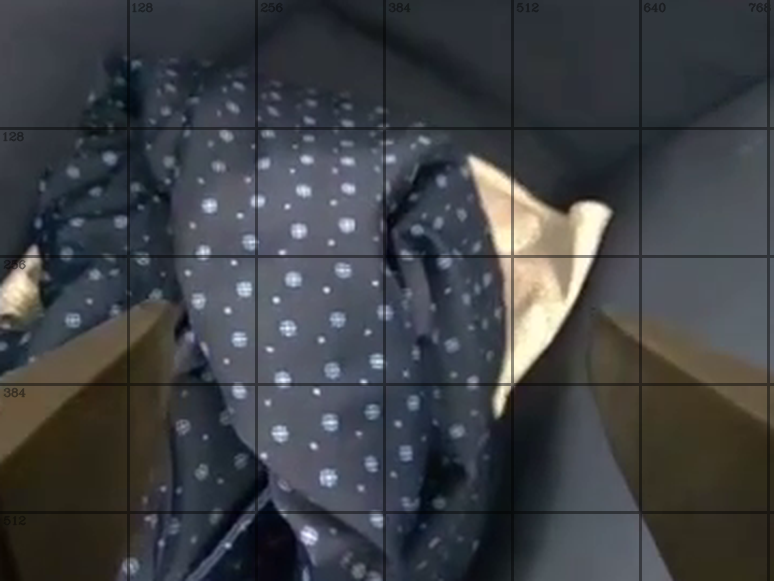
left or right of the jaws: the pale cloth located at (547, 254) right
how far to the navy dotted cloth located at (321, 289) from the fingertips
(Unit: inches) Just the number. 3.9
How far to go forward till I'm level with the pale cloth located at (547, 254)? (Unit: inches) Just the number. 9.5
